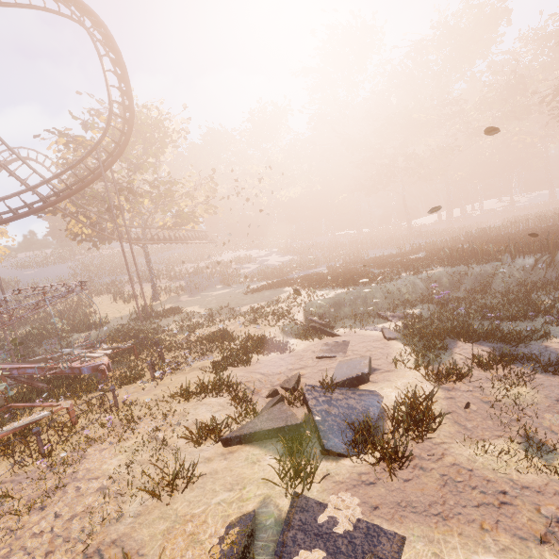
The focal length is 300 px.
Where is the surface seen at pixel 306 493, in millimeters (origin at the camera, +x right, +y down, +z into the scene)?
(434, 3439, 4750)

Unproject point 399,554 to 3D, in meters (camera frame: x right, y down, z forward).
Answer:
(1.43, 3.30, 3.54)

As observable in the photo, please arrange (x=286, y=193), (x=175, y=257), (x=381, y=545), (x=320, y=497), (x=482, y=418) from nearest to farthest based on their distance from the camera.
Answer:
1. (x=381, y=545)
2. (x=320, y=497)
3. (x=482, y=418)
4. (x=175, y=257)
5. (x=286, y=193)

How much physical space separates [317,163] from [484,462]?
63.5m

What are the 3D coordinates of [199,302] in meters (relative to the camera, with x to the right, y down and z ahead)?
(-7.41, 2.12, 27.67)

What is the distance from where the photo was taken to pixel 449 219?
5933cm

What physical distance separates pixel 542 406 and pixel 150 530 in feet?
24.5

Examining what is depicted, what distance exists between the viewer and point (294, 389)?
8165mm

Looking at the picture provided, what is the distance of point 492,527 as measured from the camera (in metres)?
3.68

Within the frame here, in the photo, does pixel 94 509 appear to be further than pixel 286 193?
No

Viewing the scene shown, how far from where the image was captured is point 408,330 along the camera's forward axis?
37.5 feet

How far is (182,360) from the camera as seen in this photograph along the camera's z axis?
12.4m

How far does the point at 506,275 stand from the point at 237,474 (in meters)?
14.9

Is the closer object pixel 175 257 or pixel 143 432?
pixel 143 432

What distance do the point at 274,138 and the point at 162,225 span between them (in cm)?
3477

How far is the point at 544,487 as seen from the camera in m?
4.08

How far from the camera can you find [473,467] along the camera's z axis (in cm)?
463

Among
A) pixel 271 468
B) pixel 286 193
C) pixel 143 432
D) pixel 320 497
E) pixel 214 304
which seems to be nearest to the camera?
pixel 320 497

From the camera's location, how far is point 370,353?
998 cm

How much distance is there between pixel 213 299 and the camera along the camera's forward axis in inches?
1076

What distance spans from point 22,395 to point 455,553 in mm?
13635

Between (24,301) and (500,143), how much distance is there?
286 feet

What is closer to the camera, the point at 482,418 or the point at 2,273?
the point at 482,418
